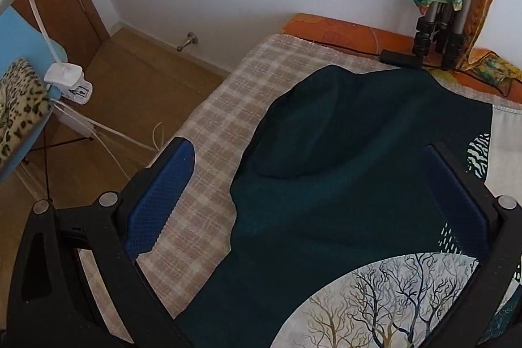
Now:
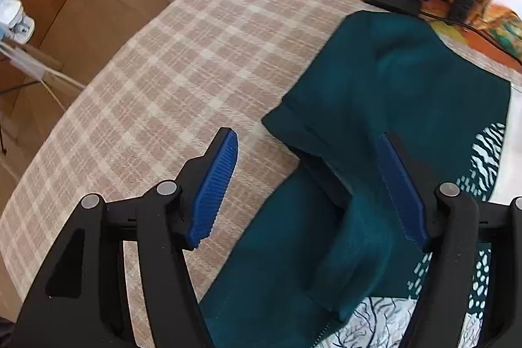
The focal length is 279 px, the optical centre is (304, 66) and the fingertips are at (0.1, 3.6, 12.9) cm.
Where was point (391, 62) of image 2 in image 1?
[405, 104]
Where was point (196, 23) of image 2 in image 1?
[259, 88]
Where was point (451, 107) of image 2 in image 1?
[449, 127]
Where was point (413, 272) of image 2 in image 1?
[440, 234]
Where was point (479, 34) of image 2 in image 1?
[466, 73]
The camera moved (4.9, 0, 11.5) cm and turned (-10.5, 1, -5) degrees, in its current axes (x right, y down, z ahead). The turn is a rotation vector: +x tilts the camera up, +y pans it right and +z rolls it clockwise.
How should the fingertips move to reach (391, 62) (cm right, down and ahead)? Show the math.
Match in image 1: (405, 104)
Lens distortion: small
Corrected for the turn = (405, 104) rotated by (10.5, -1, 5) degrees = (397, 61)
Parallax in x = 397 − 391 = 6 px, too small to triangulate
Depth by eye ≈ 23.8 cm
Right of the camera ≈ 7.7 cm
Down from the camera ≈ -0.3 cm
Offset = (right, down, depth) − fingertips = (7.7, -0.3, 23.8) − (0.1, 3.6, 12.9) = (7.6, -3.9, 10.9) cm
Would closing now pinch that exact spot? no
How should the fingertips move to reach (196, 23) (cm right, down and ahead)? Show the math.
Match in image 1: (259, 88)
Lens distortion: too large to triangulate
Depth by eye ≈ 29.6 cm
Right of the camera ≈ -12.2 cm
Down from the camera ≈ -4.8 cm
Offset = (right, down, depth) − fingertips = (-12.2, -4.8, 29.6) − (0.1, 3.6, 12.9) = (-12.3, -8.4, 16.7) cm
Would closing now pinch that exact spot? no
